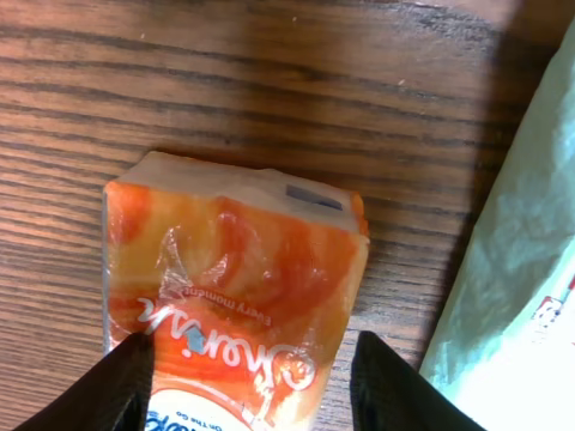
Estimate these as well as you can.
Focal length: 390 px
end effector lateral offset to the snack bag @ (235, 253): Left by 0.1 centimeters
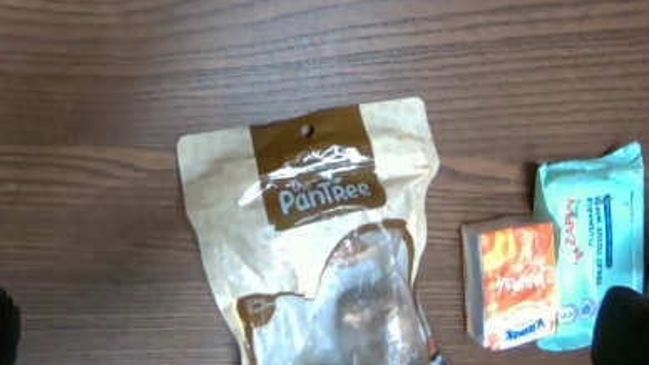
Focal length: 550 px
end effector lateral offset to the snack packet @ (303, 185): Right by 0.5 centimeters
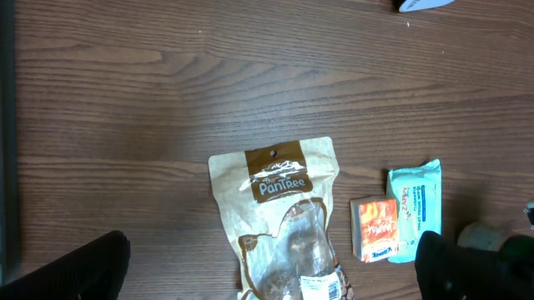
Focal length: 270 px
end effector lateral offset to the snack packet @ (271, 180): Right by 0.5 centimeters
